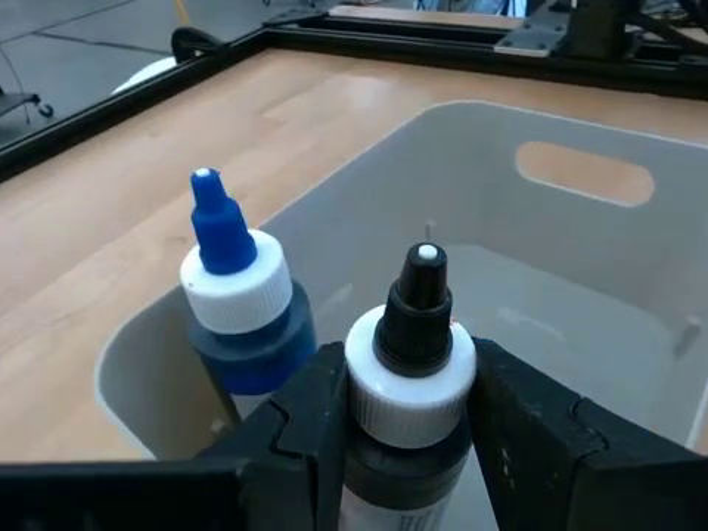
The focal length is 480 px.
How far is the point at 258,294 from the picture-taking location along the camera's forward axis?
0.381 ft

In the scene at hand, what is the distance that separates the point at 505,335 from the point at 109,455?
0.18m

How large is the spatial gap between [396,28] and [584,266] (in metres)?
0.42

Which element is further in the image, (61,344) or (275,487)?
(61,344)

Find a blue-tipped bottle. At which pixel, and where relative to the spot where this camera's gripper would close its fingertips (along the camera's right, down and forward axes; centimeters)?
(236, 295), offset (-3.9, -1.3, 0.5)

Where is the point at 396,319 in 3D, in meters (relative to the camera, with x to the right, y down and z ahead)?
(0.008, 0.010, 0.089)

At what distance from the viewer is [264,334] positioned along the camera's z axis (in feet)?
0.40

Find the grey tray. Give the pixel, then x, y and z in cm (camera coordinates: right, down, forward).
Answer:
(620, 235), at (12.0, -1.4, 21.3)

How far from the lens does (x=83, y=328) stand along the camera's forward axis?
0.26 meters

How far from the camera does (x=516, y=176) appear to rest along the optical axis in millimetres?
235

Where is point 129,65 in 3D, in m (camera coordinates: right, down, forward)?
(-1.451, -1.290, 3.090)

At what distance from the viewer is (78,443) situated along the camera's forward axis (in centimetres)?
20.3

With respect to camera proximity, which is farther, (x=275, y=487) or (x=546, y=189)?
(x=546, y=189)

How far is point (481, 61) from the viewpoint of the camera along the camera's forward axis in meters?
0.46

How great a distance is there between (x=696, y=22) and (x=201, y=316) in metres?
0.47

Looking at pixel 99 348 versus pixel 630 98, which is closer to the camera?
pixel 99 348

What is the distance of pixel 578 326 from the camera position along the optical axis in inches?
8.58

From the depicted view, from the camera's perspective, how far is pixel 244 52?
0.56 m

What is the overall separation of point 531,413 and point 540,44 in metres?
0.45
